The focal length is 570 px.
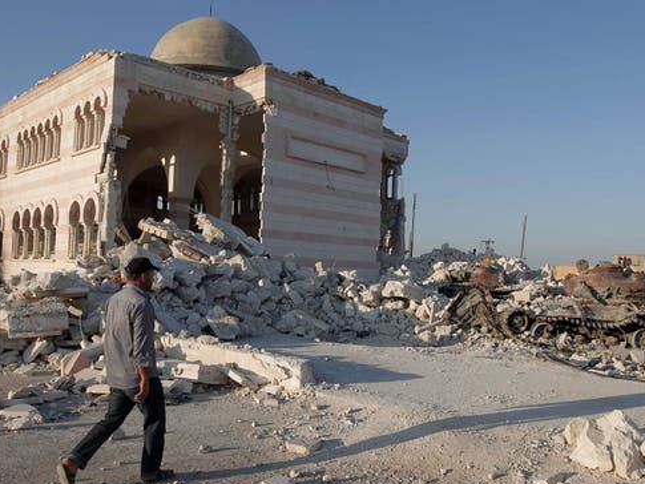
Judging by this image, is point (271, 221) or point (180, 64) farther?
point (180, 64)

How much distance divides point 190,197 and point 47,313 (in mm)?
10272

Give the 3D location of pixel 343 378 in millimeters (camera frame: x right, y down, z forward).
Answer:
(244, 1590, 6657)

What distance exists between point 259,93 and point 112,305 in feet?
46.2

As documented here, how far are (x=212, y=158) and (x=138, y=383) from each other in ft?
53.9

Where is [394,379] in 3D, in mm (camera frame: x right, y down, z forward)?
(846, 1631, 6793)

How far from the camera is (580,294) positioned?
557 inches

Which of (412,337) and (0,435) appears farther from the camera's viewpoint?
(412,337)

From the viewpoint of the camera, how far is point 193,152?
18804 millimetres

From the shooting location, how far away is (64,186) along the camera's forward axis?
17137 mm

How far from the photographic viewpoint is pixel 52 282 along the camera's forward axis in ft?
28.2

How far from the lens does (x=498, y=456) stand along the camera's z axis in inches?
171

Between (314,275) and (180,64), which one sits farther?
(180,64)

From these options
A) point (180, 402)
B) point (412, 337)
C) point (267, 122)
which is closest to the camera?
point (180, 402)

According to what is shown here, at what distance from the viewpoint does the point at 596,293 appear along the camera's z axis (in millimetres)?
14051

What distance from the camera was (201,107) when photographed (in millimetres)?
16891

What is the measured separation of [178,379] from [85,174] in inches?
465

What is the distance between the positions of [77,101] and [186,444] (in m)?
14.7

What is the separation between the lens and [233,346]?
7.06 metres

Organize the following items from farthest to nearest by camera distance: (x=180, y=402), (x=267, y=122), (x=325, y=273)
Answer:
(x=267, y=122) → (x=325, y=273) → (x=180, y=402)

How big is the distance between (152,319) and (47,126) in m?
17.2

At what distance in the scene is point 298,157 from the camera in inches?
707

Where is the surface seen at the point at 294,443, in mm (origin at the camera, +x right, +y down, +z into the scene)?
(-219, 1568, 4412)
